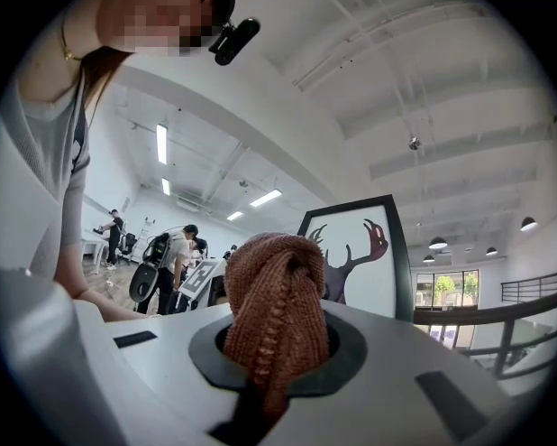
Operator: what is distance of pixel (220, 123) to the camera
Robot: Looks like 99 centimetres.
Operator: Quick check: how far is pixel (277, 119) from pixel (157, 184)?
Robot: I'd say 667 centimetres.
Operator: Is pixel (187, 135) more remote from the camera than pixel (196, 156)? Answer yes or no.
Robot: no
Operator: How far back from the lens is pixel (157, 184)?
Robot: Looks like 493 centimetres.
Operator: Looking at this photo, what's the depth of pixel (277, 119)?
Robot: Looks like 119 centimetres.
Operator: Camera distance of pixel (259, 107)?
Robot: The camera is 107 centimetres from pixel (259, 107).
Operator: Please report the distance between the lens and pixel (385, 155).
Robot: Approximately 241 centimetres.
